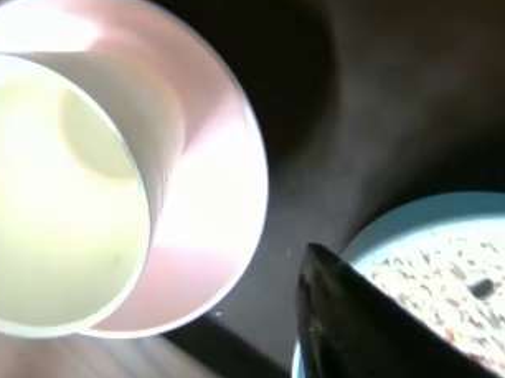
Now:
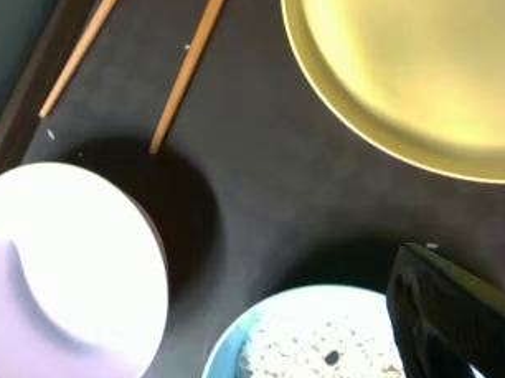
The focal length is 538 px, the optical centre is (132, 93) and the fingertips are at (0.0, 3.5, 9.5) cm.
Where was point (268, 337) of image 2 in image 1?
[391, 254]
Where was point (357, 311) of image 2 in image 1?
out of view
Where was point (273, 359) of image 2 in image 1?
[389, 278]
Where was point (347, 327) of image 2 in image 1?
out of view
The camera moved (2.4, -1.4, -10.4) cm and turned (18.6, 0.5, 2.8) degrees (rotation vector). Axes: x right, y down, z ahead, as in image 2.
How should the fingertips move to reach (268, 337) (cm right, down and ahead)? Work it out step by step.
Match in image 1: (391, 254)
Lens distortion: small
Without the rotation = (391, 254) rotated by (-18.6, -0.5, -2.8) degrees = (441, 456)
Disparity in x = 441 - 268 = 173 px
Pixels from centre = 441 - 132 = 309 px
Depth = (focal length * move right - pixels from centre * move ahead) / disparity = (538 * 2.4 - 309 * (-10.4)) / 173 = (1291.2 - (-3213.6)) / 173 = 4504.8 / 173 = 26.0 cm
Right of the camera = (x - centre x) * depth / focal length = (268 - 132) * 26.0 / 538 = 6.6 cm
Down from the camera = (y - centre y) * depth / focal length = (337 - 93) * 26.0 / 538 = 11.8 cm
Offset = (right, down, depth) - fingertips = (6.6, 11.8, 26.0) - (0.0, 3.5, 9.5) = (6.6, 8.3, 16.5) cm
If I closed now, would that point be between the fingertips? no
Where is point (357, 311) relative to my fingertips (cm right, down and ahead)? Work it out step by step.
Match in image 1: out of view, so can't triangulate
Estimated depth ~ 25.0 cm
Right of the camera ~ 10.6 cm
Down from the camera ~ 10.2 cm
Offset = (right, down, depth) - fingertips = (10.6, 10.2, 25.0) - (0.0, 3.5, 9.5) = (10.6, 6.7, 15.5) cm
If I closed now, would that point be between the fingertips? no
